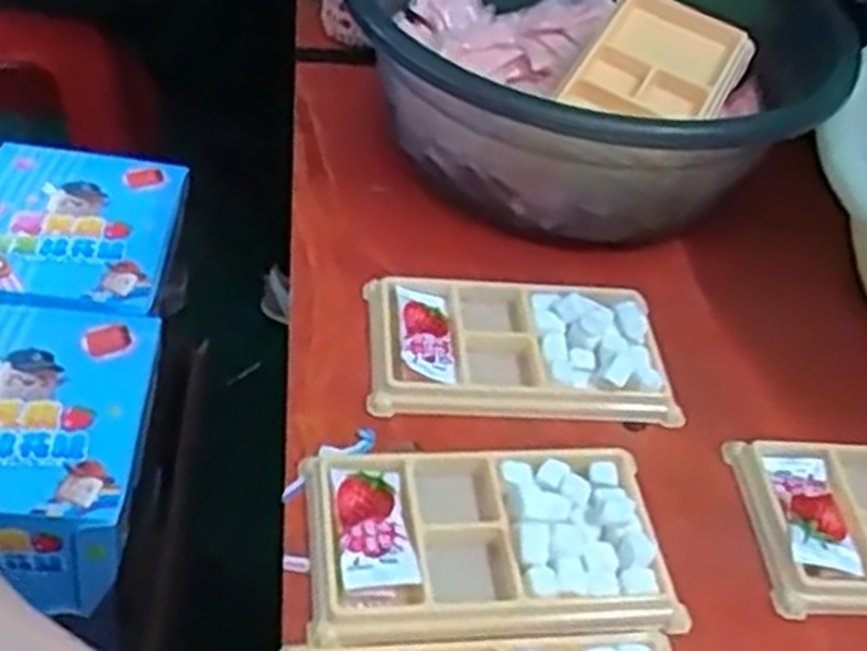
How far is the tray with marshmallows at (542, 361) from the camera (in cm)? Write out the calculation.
Endpoints: (367, 345), (660, 355)
Physical size ~ 13.3 cm
Size in the image = sqrt((660 - 367)**2 + (355 - 345)**2) = 293 px
Focal length ~ 980 px
Distance = focal length * physical size / size in the image = 980 * 13.3 / 293 = 44.5 cm
